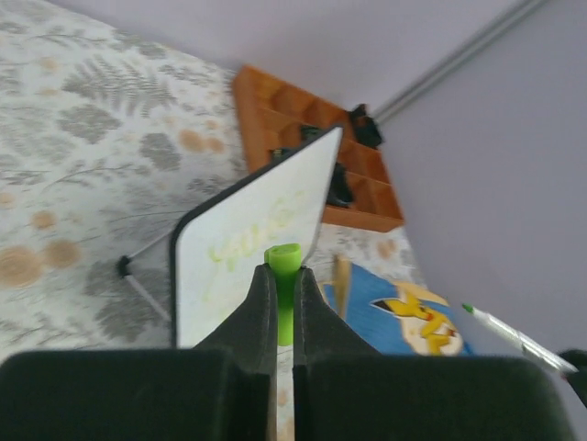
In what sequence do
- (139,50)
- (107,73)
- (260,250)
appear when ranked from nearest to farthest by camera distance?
1. (260,250)
2. (107,73)
3. (139,50)

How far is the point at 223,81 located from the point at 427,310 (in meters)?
0.559

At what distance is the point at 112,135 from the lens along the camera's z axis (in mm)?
489

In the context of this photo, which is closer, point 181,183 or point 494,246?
point 181,183

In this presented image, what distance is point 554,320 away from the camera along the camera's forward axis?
0.729 metres

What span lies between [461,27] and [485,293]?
54.7cm

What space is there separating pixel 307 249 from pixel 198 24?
0.388 metres

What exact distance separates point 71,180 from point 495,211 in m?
0.763

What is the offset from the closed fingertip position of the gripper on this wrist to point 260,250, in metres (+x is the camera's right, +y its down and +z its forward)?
(-0.033, 0.010, 0.255)

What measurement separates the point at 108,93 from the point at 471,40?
2.401ft

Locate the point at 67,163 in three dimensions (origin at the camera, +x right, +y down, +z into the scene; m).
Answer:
(-0.250, -0.063, 0.435)

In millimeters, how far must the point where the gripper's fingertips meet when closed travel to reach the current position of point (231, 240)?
195

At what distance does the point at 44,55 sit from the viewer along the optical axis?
475mm

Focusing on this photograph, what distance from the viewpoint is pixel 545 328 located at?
2.423ft

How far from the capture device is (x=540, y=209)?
752 millimetres

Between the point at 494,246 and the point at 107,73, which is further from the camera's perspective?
the point at 494,246

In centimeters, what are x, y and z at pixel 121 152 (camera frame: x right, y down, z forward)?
(-21.3, -8.3, 48.8)

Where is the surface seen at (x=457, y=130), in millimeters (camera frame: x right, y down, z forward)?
(363, -200, 871)

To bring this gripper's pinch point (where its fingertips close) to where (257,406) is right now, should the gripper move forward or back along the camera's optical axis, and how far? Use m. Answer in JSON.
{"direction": "back", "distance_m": 0.099}

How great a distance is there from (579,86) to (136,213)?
78.8 cm

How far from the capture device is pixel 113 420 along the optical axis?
30 millimetres

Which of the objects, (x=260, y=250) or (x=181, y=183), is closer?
(x=260, y=250)

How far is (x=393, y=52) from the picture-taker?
0.809m

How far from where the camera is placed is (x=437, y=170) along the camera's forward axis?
89.9 cm

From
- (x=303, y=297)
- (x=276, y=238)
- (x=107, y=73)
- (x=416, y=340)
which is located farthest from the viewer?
(x=416, y=340)

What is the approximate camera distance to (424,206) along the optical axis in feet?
3.011

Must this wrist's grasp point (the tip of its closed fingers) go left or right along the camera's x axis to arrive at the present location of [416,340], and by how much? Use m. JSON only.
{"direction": "right", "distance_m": 0.226}
